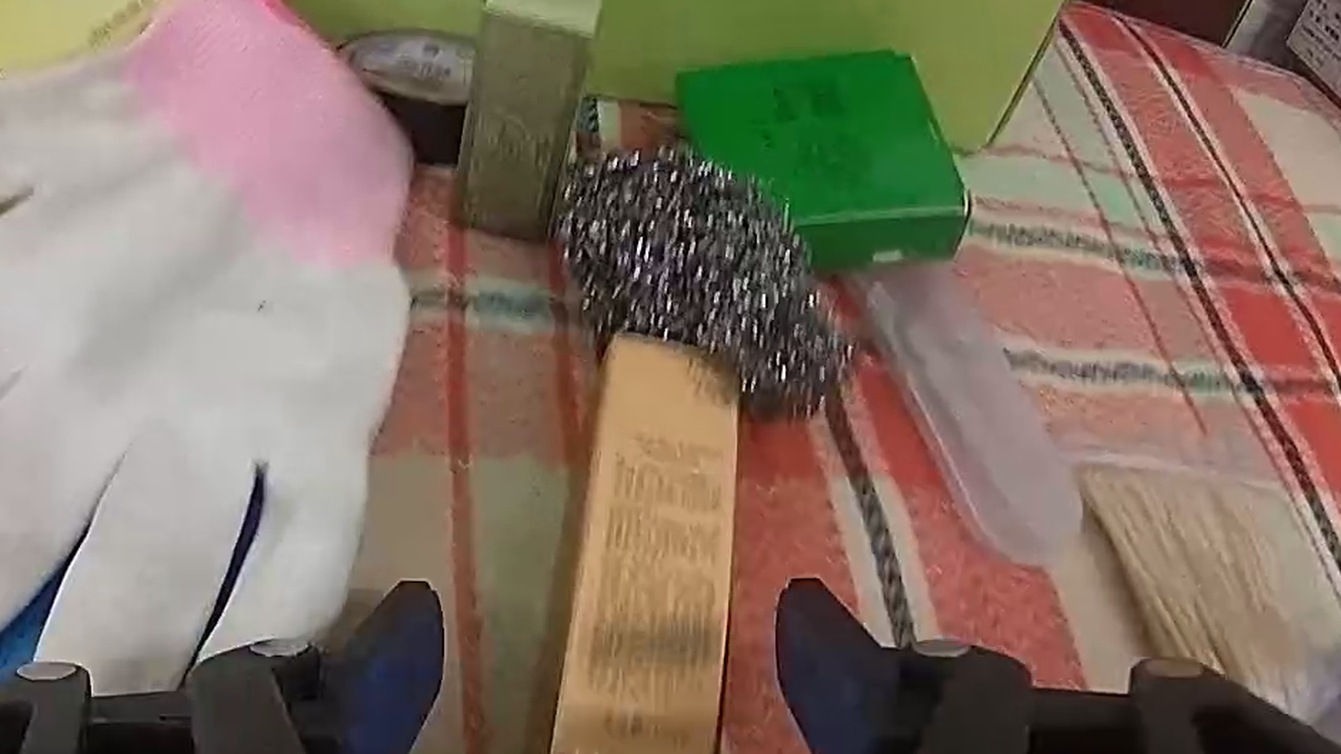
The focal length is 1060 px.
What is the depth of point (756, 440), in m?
0.216
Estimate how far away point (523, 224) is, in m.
0.236
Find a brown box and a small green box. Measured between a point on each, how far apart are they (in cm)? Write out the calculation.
Brown box: pixel (629, 689), depth ≈ 14.0 cm
Small green box: pixel (836, 134), depth ≈ 25.1 cm
Difference across the image ≈ 11.1 cm
Depth difference = 25.1 - 14.0 = 11.1 cm
Distance = sqrt(difference across the image^2 + depth difference^2) = sqrt(11.1^2 + 11.1^2) = 15.7 cm
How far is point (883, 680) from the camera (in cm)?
10.3
